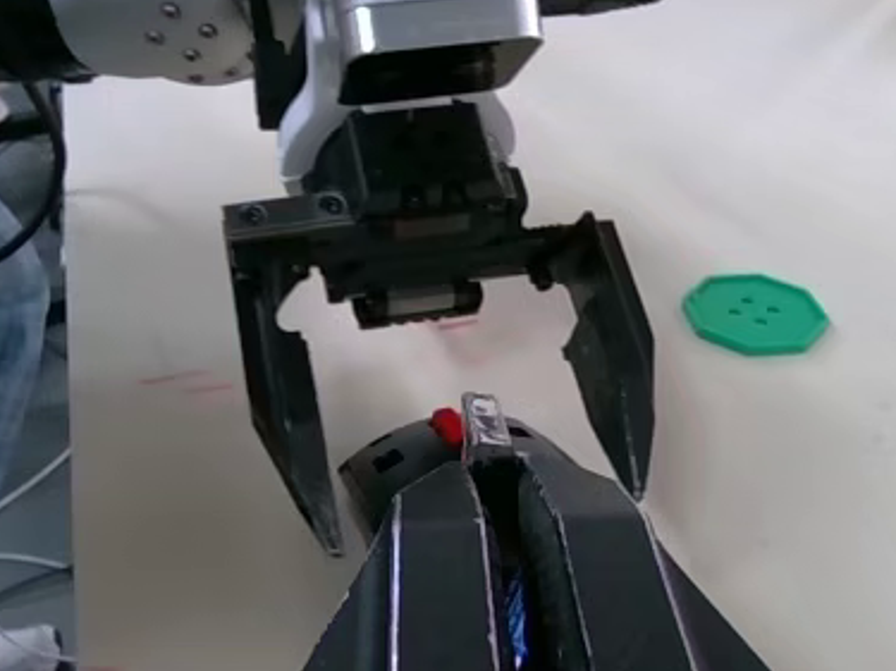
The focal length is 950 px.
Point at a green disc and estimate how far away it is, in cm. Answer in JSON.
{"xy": [756, 316], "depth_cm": 32.5}
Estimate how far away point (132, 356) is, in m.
0.334
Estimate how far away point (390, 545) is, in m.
0.074
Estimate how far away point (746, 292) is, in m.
0.338
